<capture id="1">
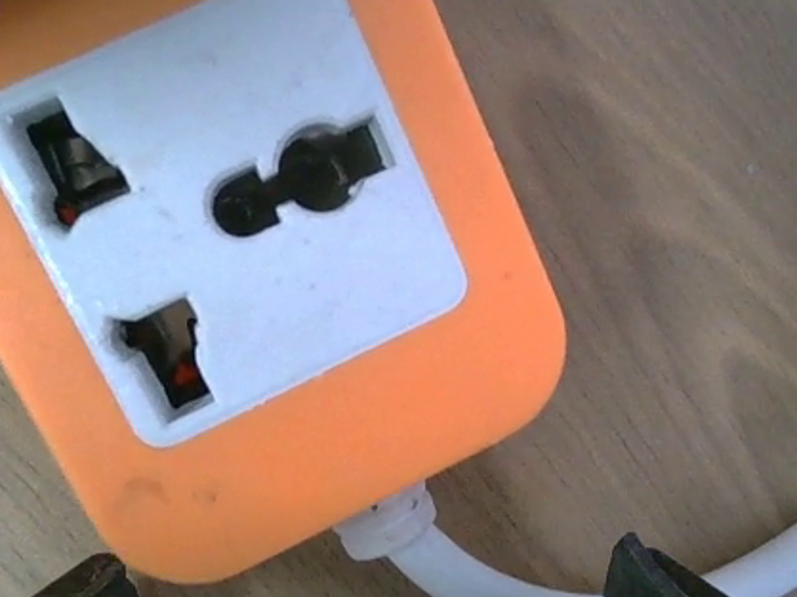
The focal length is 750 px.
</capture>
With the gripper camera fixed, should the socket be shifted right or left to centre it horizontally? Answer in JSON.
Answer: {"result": "right"}
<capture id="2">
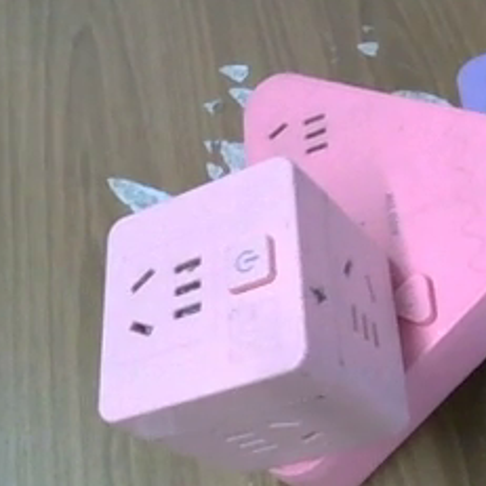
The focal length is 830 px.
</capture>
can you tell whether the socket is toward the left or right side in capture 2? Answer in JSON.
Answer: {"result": "right"}
